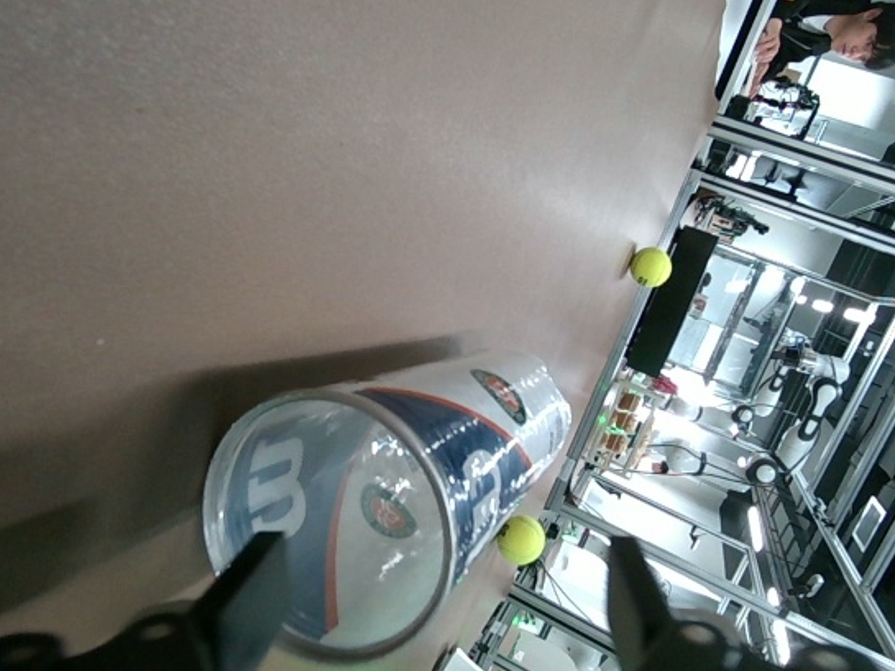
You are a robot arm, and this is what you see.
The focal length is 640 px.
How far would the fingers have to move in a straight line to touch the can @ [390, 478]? Roughly 42 mm
